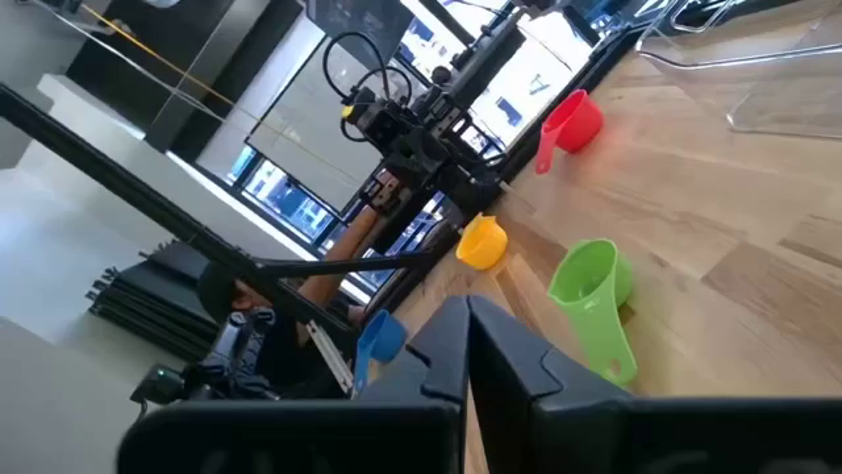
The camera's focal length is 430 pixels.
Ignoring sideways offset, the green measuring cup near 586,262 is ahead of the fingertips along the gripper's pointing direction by 24.7 cm.
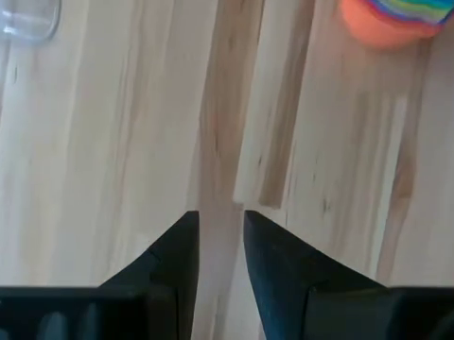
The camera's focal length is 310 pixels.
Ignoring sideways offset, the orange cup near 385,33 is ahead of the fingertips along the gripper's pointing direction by 15.4 cm.
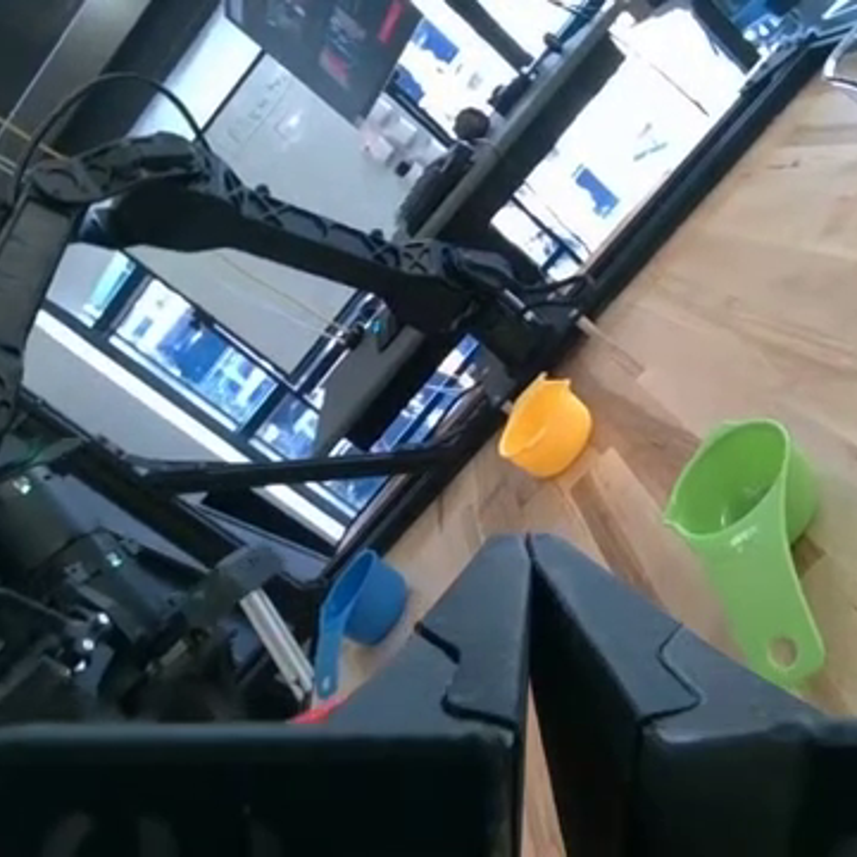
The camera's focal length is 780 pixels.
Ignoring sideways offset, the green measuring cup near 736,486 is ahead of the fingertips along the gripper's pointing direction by 24.5 cm.
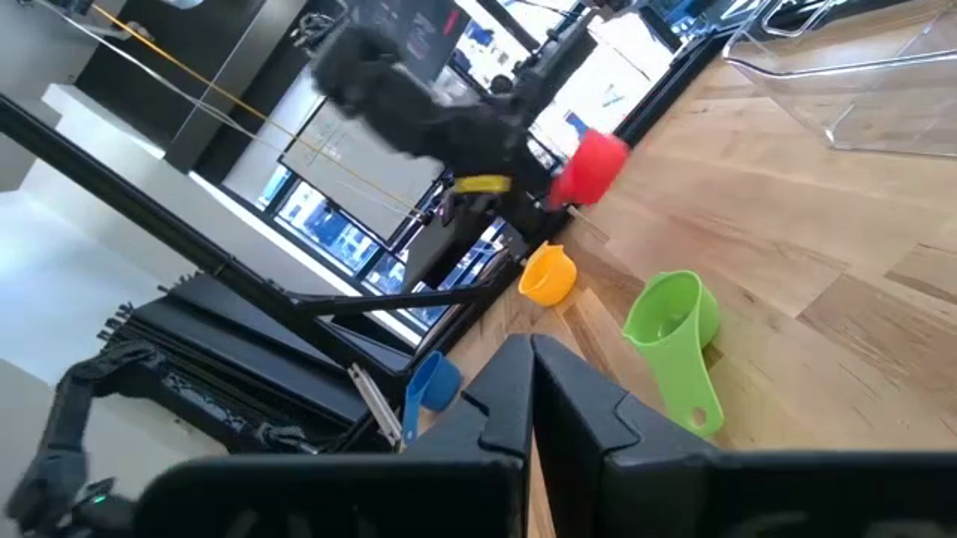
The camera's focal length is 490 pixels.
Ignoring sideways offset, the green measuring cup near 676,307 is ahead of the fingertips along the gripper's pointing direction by 24.0 cm.
